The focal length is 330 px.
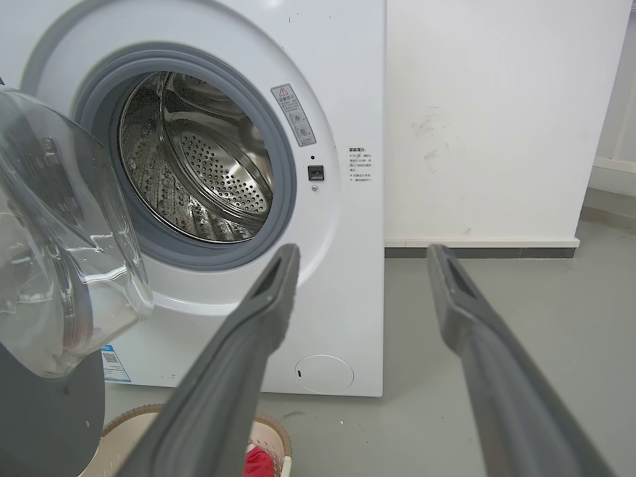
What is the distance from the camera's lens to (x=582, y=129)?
0.86 metres

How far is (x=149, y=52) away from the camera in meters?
0.44

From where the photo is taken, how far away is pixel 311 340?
598 millimetres

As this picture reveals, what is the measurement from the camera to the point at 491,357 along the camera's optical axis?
0.221ft

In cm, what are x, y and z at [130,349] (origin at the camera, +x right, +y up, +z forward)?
(-37.0, -22.1, 68.9)

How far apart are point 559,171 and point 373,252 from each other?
2.718ft

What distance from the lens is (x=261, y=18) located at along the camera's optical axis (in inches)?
15.04

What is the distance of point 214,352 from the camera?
7.7 centimetres

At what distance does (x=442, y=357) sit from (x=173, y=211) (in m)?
0.73

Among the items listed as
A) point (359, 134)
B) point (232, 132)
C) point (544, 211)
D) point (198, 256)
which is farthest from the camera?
point (544, 211)

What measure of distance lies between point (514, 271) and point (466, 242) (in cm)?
18.2

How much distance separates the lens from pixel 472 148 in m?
0.95

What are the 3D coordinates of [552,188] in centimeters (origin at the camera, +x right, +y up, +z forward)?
(74.5, 16.0, 95.2)

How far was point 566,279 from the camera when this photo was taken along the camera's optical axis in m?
0.95

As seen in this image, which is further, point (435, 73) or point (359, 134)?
point (435, 73)

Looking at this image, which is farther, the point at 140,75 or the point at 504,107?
the point at 504,107

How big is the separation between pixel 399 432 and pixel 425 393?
0.351 feet
